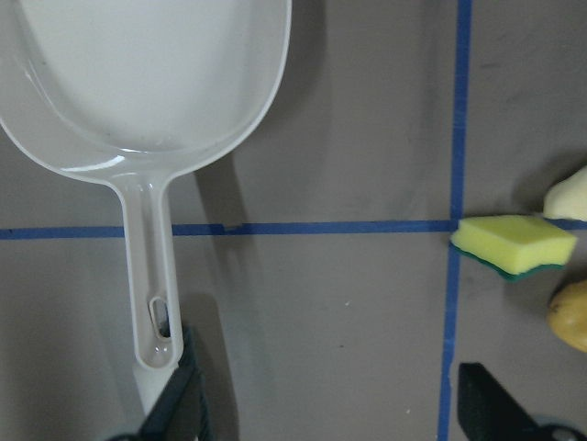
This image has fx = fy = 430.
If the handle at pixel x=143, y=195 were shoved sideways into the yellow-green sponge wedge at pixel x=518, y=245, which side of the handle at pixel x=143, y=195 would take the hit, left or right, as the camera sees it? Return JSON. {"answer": "right"}
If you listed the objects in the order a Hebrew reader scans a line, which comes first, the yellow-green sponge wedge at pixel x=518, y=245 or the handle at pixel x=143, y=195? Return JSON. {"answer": "the yellow-green sponge wedge"}
